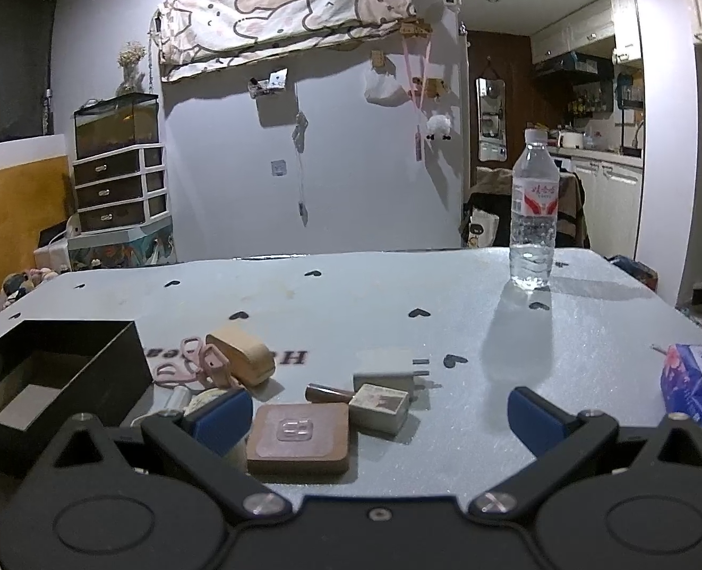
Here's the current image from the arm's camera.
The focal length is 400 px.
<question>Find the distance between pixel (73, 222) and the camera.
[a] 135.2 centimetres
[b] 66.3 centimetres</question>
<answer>[a]</answer>
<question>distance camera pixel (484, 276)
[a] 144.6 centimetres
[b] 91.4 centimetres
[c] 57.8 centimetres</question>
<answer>[c]</answer>
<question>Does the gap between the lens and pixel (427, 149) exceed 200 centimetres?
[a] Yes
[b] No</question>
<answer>[b]</answer>
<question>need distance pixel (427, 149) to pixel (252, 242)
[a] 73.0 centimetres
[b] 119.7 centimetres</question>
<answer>[a]</answer>
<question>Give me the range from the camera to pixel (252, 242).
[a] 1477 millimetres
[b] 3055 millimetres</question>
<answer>[a]</answer>
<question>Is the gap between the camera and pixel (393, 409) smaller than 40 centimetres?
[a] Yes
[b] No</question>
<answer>[a]</answer>
